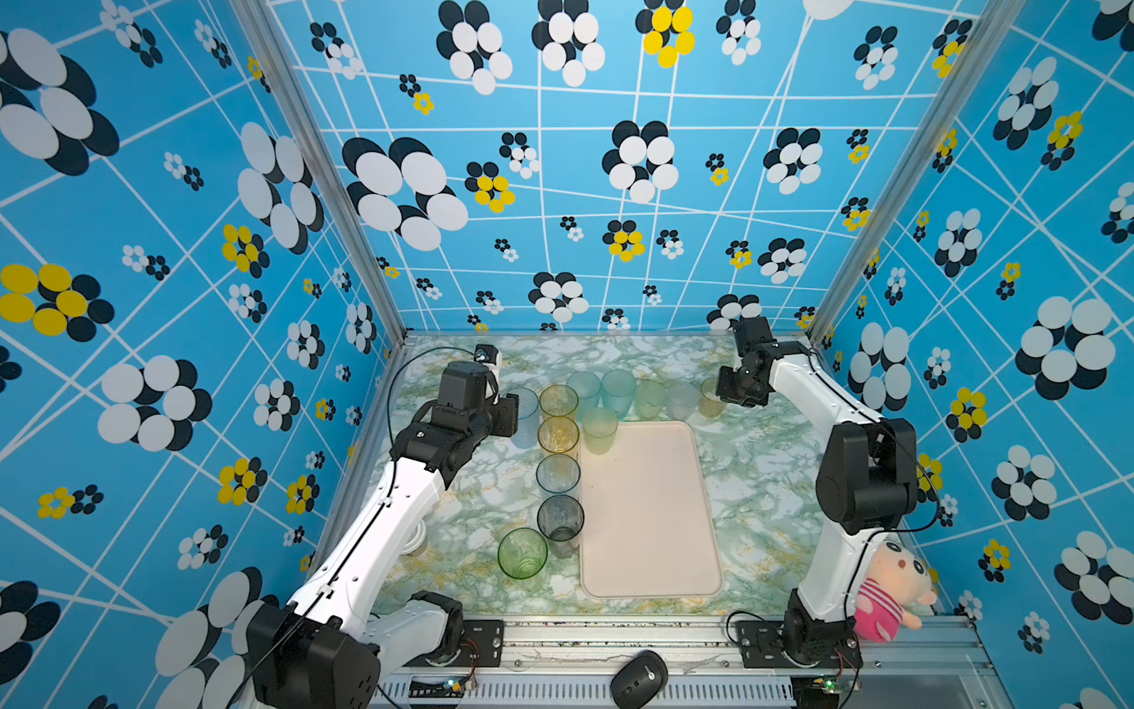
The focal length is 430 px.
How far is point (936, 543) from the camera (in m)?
0.846
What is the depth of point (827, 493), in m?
0.555
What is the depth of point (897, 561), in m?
0.757
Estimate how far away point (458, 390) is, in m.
0.573
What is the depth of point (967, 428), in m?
0.782
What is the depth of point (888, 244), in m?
0.978
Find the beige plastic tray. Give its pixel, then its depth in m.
(651, 530), 0.874 m
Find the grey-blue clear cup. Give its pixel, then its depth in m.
(562, 473), 0.852 m
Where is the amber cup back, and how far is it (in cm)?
(566, 401), 97.4 cm
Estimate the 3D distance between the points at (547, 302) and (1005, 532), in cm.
102.5
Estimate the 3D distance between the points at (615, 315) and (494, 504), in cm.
61.0
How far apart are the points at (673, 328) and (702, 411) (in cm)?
31.0
